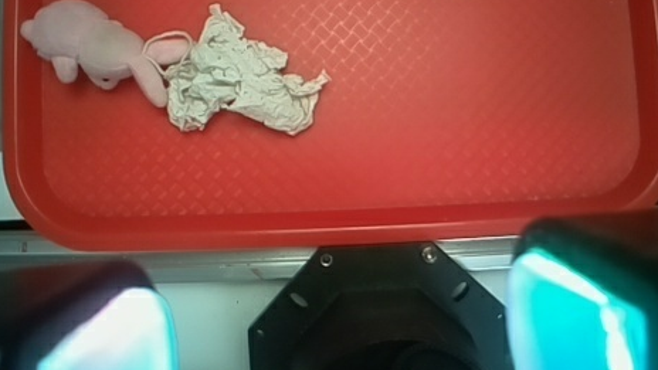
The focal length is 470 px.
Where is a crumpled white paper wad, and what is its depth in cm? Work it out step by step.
Position in the image: (244, 78)
Edge pixels: (186, 58), (300, 132)
Apparent size = sqrt((300 - 186)**2 + (132 - 58)**2) = 136 px
Actual size ~ 7.6 cm
Depth = focal length * actual size / apparent size = 470 * 7.6 / 136 = 26.3 cm
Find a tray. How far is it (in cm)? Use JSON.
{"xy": [509, 101], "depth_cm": 28.7}
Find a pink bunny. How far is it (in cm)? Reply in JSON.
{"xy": [87, 43], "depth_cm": 24.6}
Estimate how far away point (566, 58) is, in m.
0.290
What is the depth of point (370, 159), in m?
0.282
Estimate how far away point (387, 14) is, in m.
0.288
